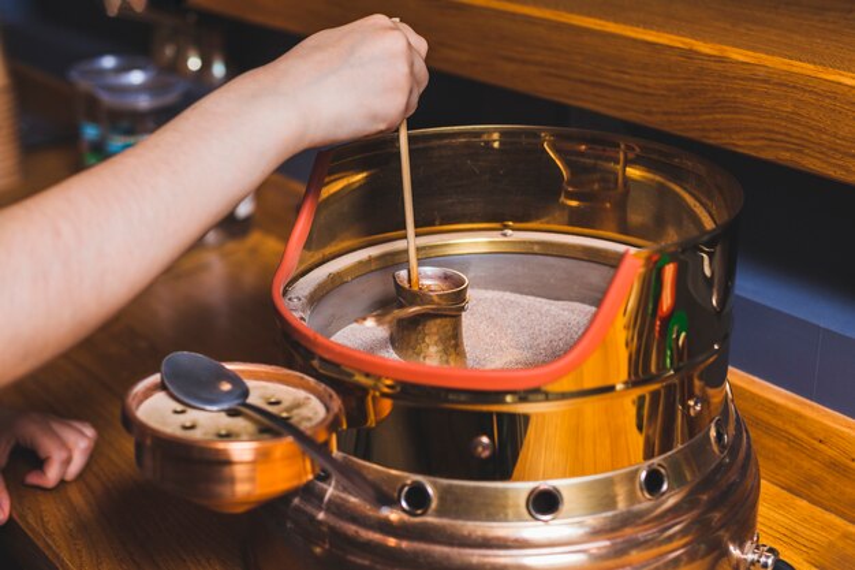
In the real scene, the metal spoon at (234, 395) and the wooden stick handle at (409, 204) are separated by 8 in, point to point.
